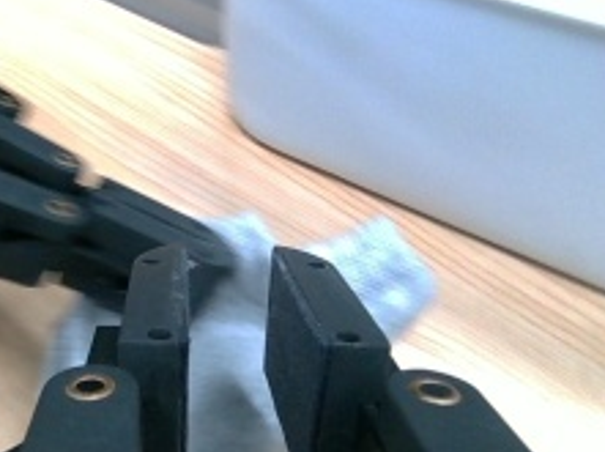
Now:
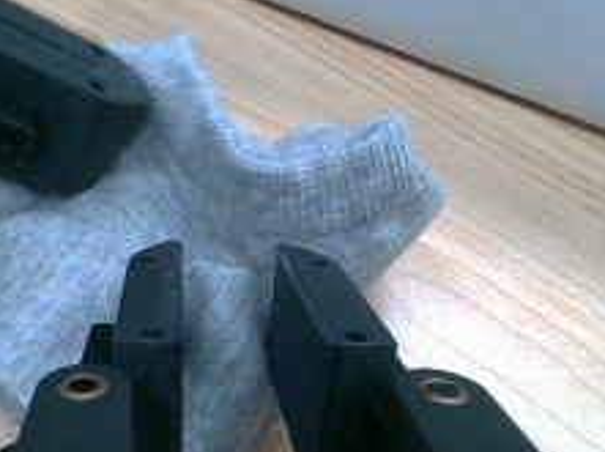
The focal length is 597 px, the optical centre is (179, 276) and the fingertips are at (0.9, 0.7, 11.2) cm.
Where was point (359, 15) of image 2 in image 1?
[374, 170]
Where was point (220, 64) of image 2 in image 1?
[277, 222]
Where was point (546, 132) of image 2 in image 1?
[531, 278]
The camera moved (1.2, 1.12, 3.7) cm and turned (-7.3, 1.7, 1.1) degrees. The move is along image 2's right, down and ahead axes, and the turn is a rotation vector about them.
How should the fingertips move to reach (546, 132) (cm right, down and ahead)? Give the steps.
Same point in image 1: (531, 278)
Lens distortion: small
Without the rotation = (531, 278) rotated by (7.3, -1.7, -1.1) degrees = (510, 196)
Shift in y = 196 - 132 = 64 px
Pixels from centre = 196 - 276 = -80 px
Depth = (focal length × move down - pixels from centre × move ahead) / shift = (597 × 1.12 - (-80) × 3.7) / 64 = (668.64 - (-296)) / 64 = 964.64 / 64 = 15.1 cm
Right of the camera = (x - centre x) × depth / focal length = (546 - 179) × 15.1 / 597 = 9.3 cm
Down from the camera = (y - centre y) × depth / focal length = (132 - 276) × 15.1 / 597 = -3.6 cm
Offset = (right, down, depth) - fingertips = (9.3, -3.6, 15.1) - (0.9, 0.7, 11.2) = (8.4, -4.3, 3.9) cm
Would closing now pinch that exact spot? no
